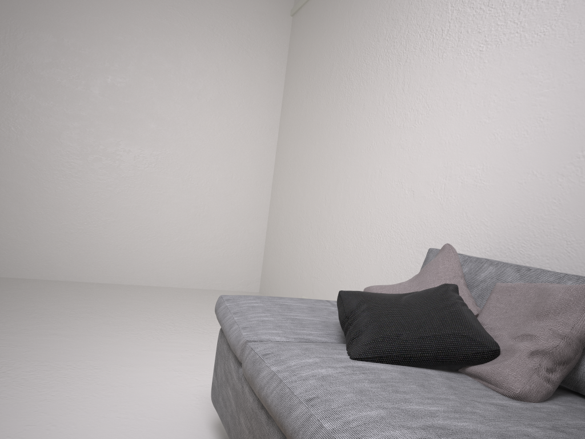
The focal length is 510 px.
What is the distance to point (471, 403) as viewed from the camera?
1.11 meters

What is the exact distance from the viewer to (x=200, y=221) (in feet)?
16.6

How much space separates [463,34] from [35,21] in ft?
12.4

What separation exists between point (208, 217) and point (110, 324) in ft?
6.46

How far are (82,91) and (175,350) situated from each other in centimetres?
290

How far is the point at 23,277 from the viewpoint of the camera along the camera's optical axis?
14.7 feet

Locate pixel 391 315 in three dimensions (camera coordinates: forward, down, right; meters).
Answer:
(1.45, 0.27, 0.22)

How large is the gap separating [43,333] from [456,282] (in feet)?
7.76

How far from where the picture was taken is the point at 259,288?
17.4 feet

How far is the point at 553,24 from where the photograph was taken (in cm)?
204

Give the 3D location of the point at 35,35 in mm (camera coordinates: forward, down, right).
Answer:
(4442, -1622, -2437)

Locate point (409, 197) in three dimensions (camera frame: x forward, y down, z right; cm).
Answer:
(287, -13, 55)

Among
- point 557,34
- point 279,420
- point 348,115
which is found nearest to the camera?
point 279,420

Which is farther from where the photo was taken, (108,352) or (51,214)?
(51,214)

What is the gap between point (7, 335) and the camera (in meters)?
2.75

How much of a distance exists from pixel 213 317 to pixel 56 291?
53.8 inches

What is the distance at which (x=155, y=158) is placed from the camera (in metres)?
4.87

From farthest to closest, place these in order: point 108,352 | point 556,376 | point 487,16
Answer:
point 108,352
point 487,16
point 556,376

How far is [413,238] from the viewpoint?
2.79 m

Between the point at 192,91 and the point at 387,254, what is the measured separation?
9.62ft

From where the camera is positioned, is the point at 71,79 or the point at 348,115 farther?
the point at 71,79

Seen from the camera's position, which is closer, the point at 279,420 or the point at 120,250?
the point at 279,420

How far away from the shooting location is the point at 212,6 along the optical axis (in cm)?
500
